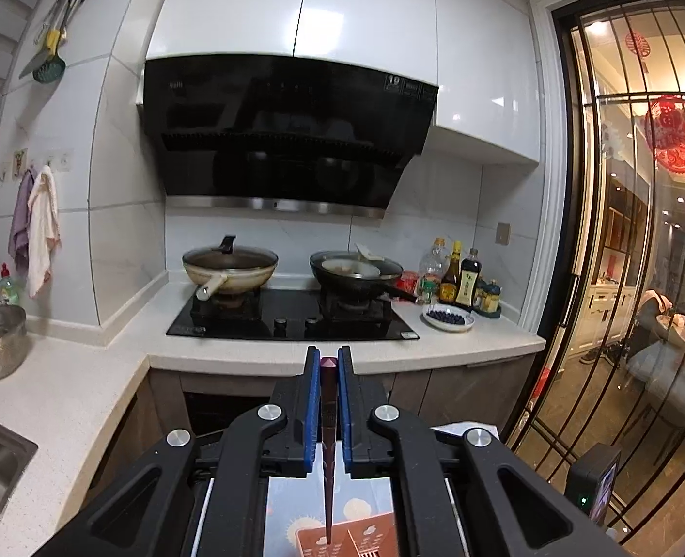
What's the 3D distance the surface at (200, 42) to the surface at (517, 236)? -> 136.5 centimeters.
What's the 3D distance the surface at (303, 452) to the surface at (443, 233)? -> 142.3 centimeters.
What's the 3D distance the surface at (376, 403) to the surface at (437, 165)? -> 138.8 centimeters.
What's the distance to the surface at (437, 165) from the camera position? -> 127.6 centimeters.
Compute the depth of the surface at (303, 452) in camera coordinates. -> 6.4 centimeters.
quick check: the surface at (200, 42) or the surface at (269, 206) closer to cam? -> The surface at (200, 42).
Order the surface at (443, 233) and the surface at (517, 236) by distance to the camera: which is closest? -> The surface at (517, 236).
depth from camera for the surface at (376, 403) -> 8.5 centimeters.
